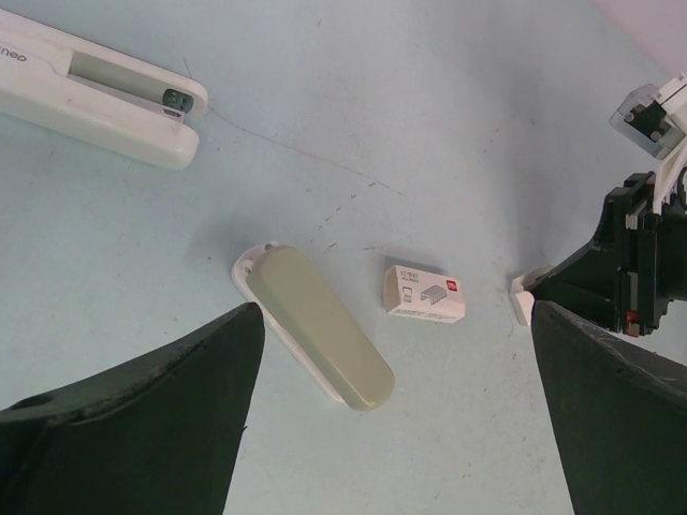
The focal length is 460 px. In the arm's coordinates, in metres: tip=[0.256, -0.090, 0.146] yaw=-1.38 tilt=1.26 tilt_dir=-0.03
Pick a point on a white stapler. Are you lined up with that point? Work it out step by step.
White stapler: at (25, 69)
Spot straight below the gripper: (261, 353)
Error right in the picture ≈ -0.125 m
Error up in the picture ≈ 0.116 m
Picture right, in the arm's axes = (cos(yaw), sin(yaw)) = (cos(-1.38), sin(-1.38)) = (0.190, -0.982)
Picture up, in the arm's axes = (-sin(yaw), cos(yaw)) = (0.982, 0.190)
Move = error right × picture right + error up × picture up = -0.125 × (0.190, -0.982) + 0.116 × (0.982, 0.190) = (0.090, 0.145) m
Goal = tip + move = (0.256, -0.090) + (0.090, 0.145) = (0.346, 0.055) m
Length of the move = √(0.090² + 0.145²) = 0.171 m
Lined up (within 0.02 m)? 0.171 ≥ 0.02, so no
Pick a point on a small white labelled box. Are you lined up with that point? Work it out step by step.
Small white labelled box: at (423, 294)
Spot straight below the gripper: (261, 353)
Error right in the picture ≈ 0.098 m
Error up in the picture ≈ 0.042 m
Picture right, in the arm's axes = (cos(yaw), sin(yaw)) = (cos(-1.38), sin(-1.38)) = (0.190, -0.982)
Picture up, in the arm's axes = (-sin(yaw), cos(yaw)) = (0.982, 0.190)
Move = error right × picture right + error up × picture up = 0.098 × (0.190, -0.982) + 0.042 × (0.982, 0.190) = (0.060, -0.088) m
Goal = tip + move = (0.256, -0.090) + (0.060, -0.088) = (0.316, -0.178) m
Length of the move = √(0.060² + (-0.088)²) = 0.107 m
Lined up (within 0.02 m)? 0.107 ≥ 0.02, so no
